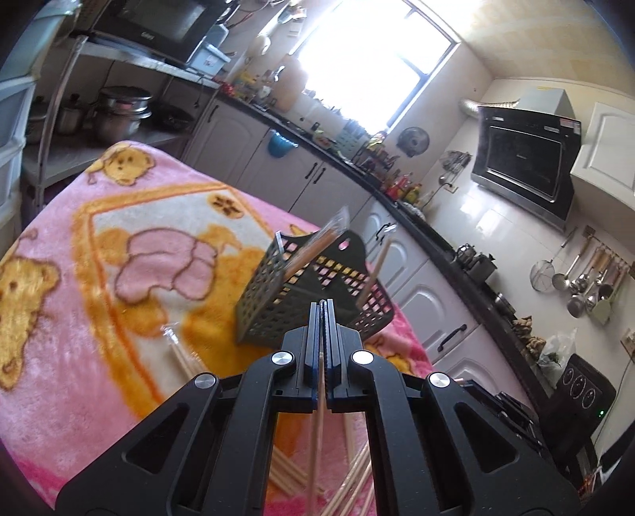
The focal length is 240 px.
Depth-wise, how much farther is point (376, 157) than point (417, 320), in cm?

110cm

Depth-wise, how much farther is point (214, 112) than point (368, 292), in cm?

90cm

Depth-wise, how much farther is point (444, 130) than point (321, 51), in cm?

30cm

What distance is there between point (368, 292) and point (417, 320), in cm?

61cm

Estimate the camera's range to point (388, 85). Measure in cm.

180cm

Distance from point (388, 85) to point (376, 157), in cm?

76cm

